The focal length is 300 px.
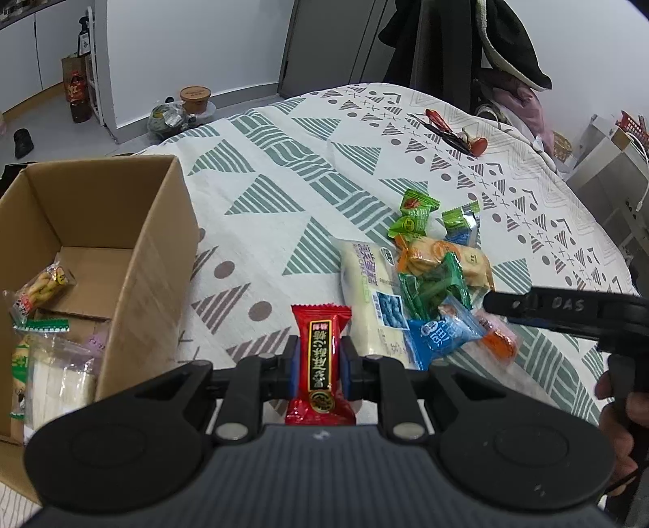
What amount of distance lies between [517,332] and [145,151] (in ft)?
1.52

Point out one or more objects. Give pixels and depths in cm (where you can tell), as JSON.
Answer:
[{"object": "cardboard box", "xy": [134, 259], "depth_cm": 11.8}, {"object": "peanut packet", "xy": [40, 286]}, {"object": "bed", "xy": [284, 210], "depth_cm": 29.0}, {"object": "red snack packet", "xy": [321, 357], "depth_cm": 13.6}, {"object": "blue packet", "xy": [438, 336], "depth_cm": 21.0}, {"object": "white cake bar", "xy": [370, 300], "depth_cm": 20.8}]

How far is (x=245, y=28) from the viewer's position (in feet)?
3.43

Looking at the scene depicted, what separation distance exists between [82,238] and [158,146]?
0.549 ft

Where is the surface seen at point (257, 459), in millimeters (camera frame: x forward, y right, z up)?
(50, -13, -38)

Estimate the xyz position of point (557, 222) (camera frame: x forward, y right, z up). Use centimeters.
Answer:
(40.6, 41.6, 8.4)

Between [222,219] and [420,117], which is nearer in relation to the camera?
[222,219]

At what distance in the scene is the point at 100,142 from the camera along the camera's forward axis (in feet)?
3.26

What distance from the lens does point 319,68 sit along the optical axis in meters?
1.26

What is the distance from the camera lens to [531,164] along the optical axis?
48.7 centimetres

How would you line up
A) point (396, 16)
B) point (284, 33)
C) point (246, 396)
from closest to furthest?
point (246, 396), point (396, 16), point (284, 33)

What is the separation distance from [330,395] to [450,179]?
1.222 ft

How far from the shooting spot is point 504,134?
1.637 feet

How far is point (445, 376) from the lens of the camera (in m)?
0.09

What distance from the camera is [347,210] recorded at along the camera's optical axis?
31.2 centimetres

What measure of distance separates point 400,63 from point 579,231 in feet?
2.15

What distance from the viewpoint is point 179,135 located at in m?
0.33

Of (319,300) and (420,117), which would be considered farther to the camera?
(420,117)
